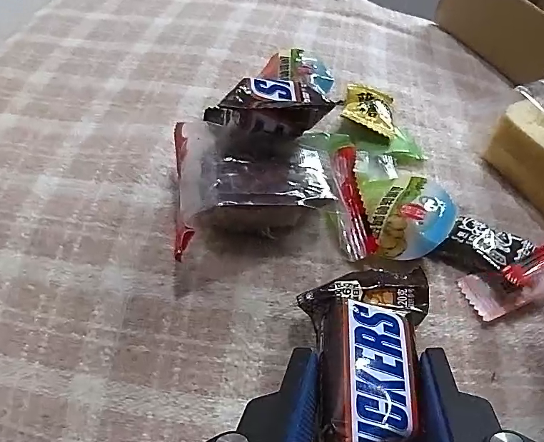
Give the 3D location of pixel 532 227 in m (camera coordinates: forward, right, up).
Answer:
(0.188, 0.126, -0.002)

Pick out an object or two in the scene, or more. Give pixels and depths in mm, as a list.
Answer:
- desk (19,202): 166 mm
- bar (377,409): 96 mm

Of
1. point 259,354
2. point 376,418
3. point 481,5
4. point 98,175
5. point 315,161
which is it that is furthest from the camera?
point 481,5

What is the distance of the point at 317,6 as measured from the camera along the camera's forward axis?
0.306 m

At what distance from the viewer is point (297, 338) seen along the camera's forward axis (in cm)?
14.1

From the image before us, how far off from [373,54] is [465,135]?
0.086m

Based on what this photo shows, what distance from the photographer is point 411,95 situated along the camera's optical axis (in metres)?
0.245

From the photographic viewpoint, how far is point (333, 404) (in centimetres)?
10.0

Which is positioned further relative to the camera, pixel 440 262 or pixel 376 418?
pixel 440 262

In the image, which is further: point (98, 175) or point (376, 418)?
point (98, 175)

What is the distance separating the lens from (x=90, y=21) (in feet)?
0.870

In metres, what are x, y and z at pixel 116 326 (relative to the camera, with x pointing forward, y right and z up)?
(0.138, -0.053, -0.034)

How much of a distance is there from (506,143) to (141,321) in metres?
0.188

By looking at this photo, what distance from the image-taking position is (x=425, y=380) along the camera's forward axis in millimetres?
99

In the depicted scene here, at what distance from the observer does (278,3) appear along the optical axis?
303mm

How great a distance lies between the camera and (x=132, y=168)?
7.20 inches

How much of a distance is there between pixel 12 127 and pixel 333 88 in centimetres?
17.7

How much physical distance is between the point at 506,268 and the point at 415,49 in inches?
7.70
